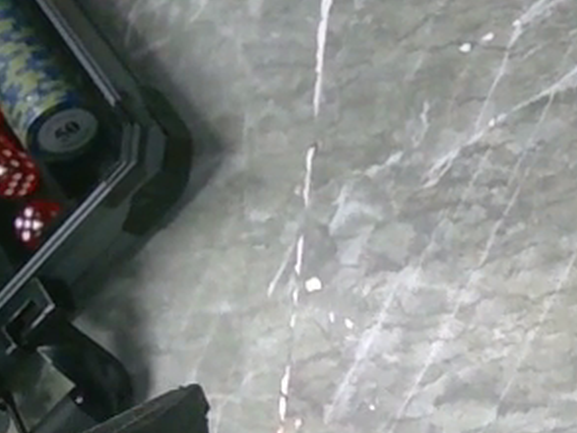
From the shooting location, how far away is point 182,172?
1.350 feet

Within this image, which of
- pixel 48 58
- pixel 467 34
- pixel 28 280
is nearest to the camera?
pixel 467 34

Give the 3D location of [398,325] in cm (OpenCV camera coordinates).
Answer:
(4.7, 4.6, 36.1)

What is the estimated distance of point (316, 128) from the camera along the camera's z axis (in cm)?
39.7

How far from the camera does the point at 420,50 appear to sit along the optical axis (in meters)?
0.377

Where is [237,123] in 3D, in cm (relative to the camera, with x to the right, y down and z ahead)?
(-2.1, -4.3, 42.0)

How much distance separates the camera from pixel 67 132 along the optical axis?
43.0 cm

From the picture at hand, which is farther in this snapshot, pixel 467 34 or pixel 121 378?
pixel 121 378

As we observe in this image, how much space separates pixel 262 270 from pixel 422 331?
3.28 inches

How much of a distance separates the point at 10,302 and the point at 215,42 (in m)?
0.150

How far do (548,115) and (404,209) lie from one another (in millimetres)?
73

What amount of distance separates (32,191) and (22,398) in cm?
10.2

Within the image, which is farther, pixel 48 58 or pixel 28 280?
pixel 48 58

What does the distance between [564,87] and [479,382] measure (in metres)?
0.126

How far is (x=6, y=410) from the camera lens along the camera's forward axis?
434mm

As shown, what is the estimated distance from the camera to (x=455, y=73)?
36.6 centimetres

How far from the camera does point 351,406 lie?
1.204 ft

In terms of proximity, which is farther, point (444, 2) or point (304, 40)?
point (304, 40)

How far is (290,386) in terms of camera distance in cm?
38.4

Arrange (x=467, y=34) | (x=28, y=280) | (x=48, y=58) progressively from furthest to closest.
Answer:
(x=48, y=58)
(x=28, y=280)
(x=467, y=34)

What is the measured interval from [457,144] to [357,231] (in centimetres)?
5.8

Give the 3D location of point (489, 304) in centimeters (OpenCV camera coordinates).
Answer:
(8.2, 3.5, 34.2)

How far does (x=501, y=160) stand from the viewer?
34.9 cm
